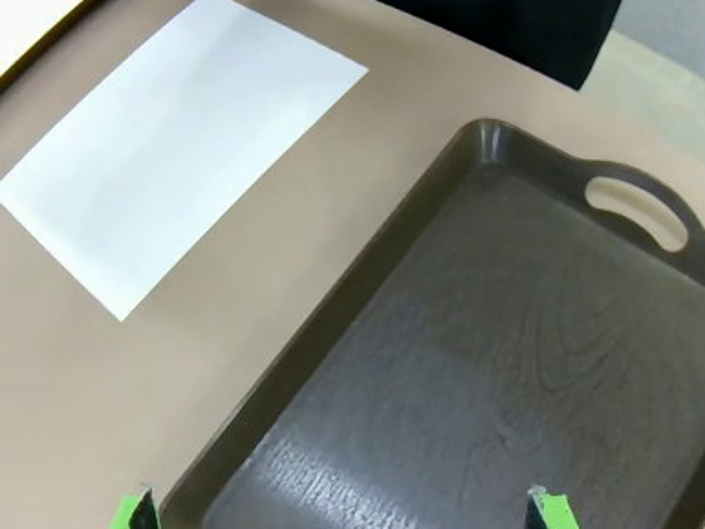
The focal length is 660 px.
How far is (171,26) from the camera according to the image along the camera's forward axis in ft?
2.015

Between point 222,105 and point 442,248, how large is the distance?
23.5cm

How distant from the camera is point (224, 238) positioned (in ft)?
1.635

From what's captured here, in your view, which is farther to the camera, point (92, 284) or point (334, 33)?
point (334, 33)

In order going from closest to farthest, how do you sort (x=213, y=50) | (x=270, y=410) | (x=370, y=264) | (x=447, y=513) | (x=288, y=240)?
(x=447, y=513)
(x=270, y=410)
(x=370, y=264)
(x=288, y=240)
(x=213, y=50)

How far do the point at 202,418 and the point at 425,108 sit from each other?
30.1 centimetres

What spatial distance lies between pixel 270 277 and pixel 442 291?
125mm

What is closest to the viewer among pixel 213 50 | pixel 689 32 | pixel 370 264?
pixel 370 264

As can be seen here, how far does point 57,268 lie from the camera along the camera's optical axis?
0.504m

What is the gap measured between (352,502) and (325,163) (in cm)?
26.0

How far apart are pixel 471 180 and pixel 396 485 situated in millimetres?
233

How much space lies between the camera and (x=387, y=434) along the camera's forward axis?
1.366 feet

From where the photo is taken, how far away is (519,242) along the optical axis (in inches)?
18.40

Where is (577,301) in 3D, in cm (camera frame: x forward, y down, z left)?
(44.4, 2.4, -15.8)

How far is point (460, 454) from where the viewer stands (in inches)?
15.95

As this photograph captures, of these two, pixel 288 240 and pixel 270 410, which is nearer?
pixel 270 410

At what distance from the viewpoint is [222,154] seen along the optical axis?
1.751ft

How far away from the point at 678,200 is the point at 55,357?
18.86 inches

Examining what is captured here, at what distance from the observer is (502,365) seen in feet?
1.406

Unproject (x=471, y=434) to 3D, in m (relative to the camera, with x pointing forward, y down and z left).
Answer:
(0.411, 0.109, -0.077)

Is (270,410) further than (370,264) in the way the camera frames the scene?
No

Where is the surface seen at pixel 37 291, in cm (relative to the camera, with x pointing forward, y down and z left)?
(49.7, 1.9, 25.7)

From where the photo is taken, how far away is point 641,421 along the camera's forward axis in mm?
401
